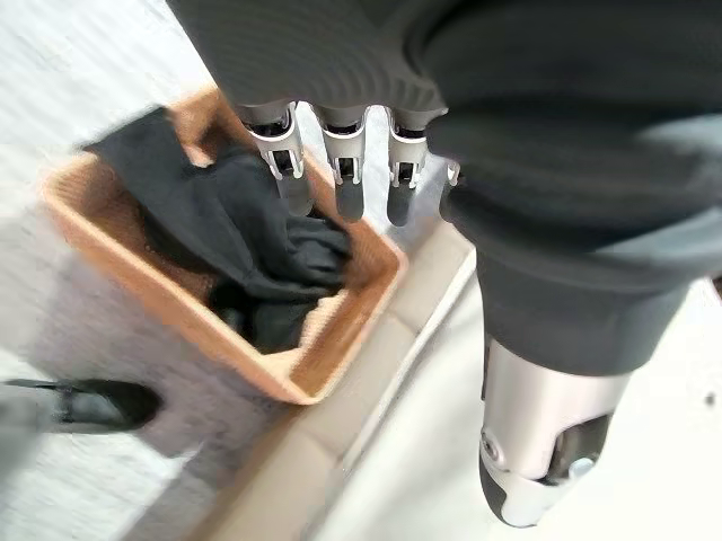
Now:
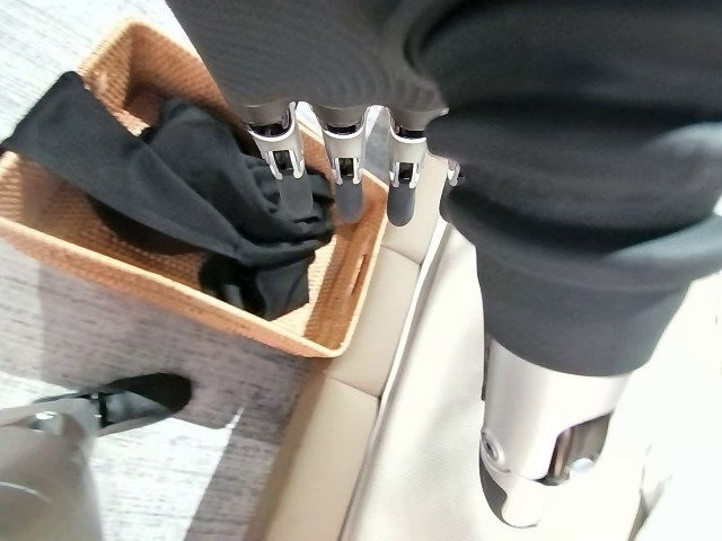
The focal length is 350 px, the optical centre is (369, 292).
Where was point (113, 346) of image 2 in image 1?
[103, 346]
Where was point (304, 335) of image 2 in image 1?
[286, 376]
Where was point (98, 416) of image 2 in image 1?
[63, 412]
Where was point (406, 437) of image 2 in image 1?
[359, 509]
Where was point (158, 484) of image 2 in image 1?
[90, 501]
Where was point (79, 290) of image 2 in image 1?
[95, 285]
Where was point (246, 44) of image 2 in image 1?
on the gripper
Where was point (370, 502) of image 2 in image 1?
out of view
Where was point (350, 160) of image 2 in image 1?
on the gripper
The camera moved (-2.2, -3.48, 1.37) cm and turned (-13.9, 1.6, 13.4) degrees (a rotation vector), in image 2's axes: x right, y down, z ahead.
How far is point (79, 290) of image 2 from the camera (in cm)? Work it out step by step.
Same point in image 1: (95, 285)
Lens distortion: small
With the camera's turn undone = (95, 285) rotated by (13.9, -1.6, -13.4) degrees = (71, 266)
Disparity in y = 266 - 290 = -24 px
Pixels from centre = 266 - 292 = -26 px
Depth = (focal length × move down - pixels from centre × move ahead) / disparity = (350 × (-3.48) - (-26) × 1.37) / (-24) = (-1218 - (-35.62)) / (-24) = -1182.38 / (-24) = 49.3 cm
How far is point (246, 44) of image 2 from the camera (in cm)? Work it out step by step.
Same point in image 1: it moves with the camera, so can't triangulate
Depth ≈ 6.9 cm
